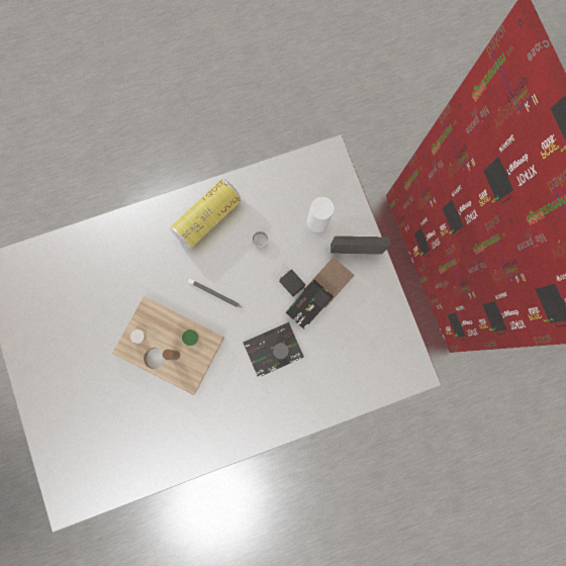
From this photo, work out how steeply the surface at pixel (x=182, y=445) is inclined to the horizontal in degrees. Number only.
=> 0
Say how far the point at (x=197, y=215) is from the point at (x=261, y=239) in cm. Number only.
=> 12.5
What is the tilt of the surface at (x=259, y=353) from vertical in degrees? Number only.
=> 90
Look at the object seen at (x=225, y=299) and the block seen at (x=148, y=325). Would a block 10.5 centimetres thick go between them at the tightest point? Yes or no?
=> No.
